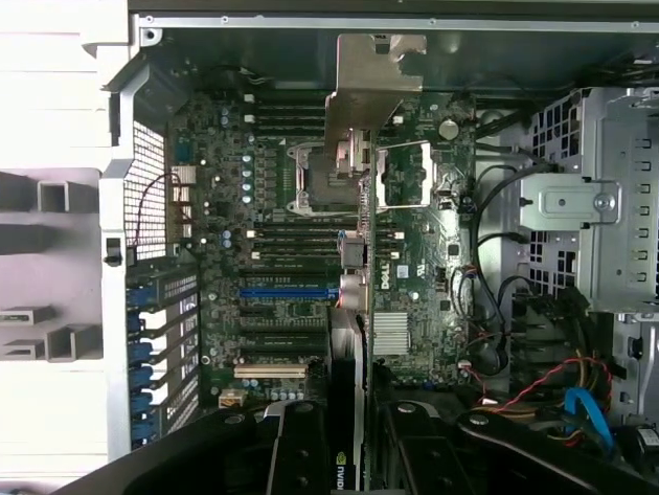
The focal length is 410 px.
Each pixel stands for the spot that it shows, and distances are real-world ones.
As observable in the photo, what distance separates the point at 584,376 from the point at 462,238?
16.4 cm

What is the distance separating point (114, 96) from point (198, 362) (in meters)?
0.267

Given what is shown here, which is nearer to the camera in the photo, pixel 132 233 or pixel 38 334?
pixel 132 233

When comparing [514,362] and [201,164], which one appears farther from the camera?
[201,164]

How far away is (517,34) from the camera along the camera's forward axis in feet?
0.923

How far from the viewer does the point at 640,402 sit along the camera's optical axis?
1.109 feet

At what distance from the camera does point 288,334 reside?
0.429 metres

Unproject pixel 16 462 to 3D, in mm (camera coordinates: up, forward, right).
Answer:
(-239, 451, -349)

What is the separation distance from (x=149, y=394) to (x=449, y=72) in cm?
37.5

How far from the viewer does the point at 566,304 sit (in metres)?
0.344

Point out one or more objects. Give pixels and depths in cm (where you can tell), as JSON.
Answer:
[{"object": "processor socket", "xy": [309, 174], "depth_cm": 42.2}, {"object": "gpu", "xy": [360, 278]}]

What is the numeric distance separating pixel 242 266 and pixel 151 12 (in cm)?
23.6

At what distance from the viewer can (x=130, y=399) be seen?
0.283 meters

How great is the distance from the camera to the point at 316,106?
1.376ft

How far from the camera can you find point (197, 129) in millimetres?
421

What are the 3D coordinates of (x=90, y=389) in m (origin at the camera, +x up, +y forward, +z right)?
(-0.158, 0.449, -0.264)

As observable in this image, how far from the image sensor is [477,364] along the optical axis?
1.413 ft

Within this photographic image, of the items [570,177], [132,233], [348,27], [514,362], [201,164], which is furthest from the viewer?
[201,164]
